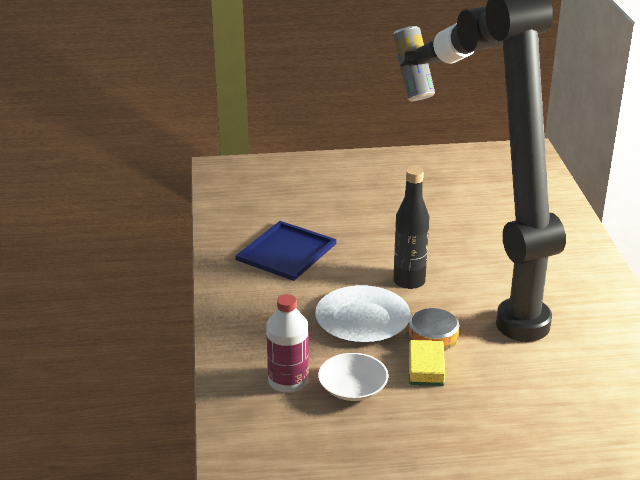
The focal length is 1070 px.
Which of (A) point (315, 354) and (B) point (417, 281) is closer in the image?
(A) point (315, 354)

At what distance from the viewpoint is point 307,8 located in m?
5.329

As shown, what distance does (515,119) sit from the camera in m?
1.697

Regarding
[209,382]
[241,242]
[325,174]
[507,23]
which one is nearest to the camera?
[507,23]

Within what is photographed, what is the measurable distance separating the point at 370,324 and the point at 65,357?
1.393m

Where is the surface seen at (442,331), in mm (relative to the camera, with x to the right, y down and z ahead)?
(206, 154, 1803)

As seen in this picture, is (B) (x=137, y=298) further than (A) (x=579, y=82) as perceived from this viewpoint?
Yes

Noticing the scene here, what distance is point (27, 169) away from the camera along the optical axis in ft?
12.872

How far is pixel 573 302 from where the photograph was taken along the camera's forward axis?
6.340 ft

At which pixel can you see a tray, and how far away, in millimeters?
(286, 250), 2074 millimeters

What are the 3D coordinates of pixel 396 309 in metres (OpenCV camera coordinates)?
(0.136, 0.123, 1.897)

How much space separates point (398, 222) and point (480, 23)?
377 mm

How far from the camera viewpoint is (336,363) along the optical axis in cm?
175.7

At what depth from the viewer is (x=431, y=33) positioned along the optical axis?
198.58 inches

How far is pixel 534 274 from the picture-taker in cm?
178.0

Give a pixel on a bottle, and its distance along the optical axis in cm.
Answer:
(287, 347), 167.5 cm

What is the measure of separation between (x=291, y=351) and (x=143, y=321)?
153.3 centimetres

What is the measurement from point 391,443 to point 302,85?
308.3 centimetres

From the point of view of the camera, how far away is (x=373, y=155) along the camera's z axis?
241.2cm
